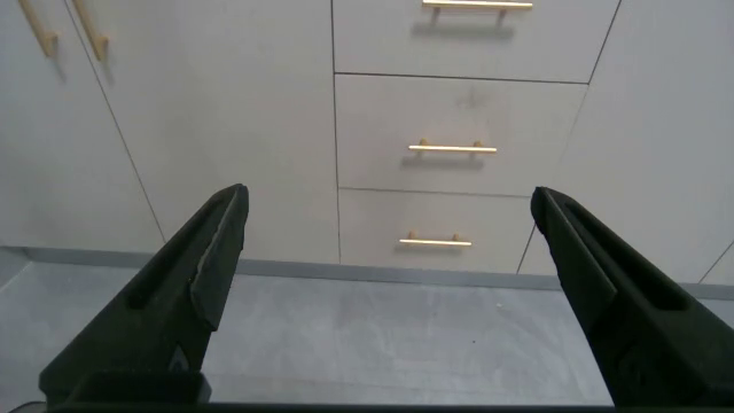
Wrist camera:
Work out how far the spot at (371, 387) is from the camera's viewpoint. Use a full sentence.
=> The depth of the spot at (371, 387) is 0.729 metres.
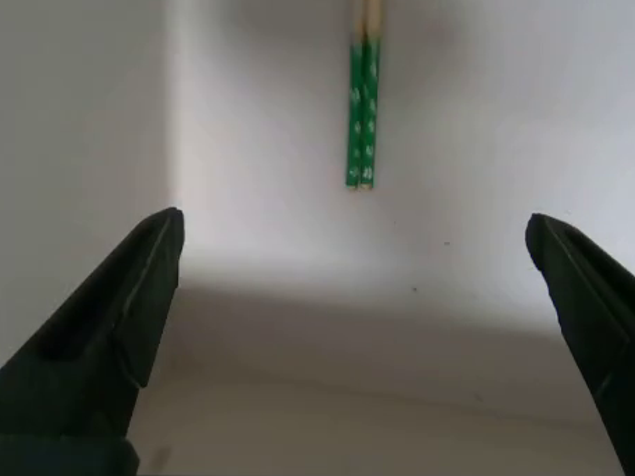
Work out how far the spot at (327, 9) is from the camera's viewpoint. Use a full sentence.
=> The depth of the spot at (327, 9) is 0.233 metres.
